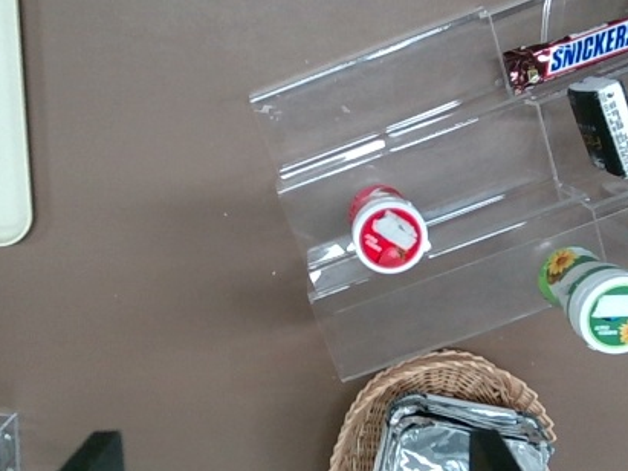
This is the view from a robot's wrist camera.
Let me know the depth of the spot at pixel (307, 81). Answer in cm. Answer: Approx. 55.5 centimeters
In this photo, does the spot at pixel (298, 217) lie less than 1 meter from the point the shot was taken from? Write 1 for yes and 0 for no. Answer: 1
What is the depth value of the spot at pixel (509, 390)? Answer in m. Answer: Approx. 0.602 meters
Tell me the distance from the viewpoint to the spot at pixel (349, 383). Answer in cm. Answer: Approx. 63.8 centimeters
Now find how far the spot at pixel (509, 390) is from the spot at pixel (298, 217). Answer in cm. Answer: Approx. 27.3 centimeters
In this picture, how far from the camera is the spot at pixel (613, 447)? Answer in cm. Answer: Approx. 65.2 centimeters
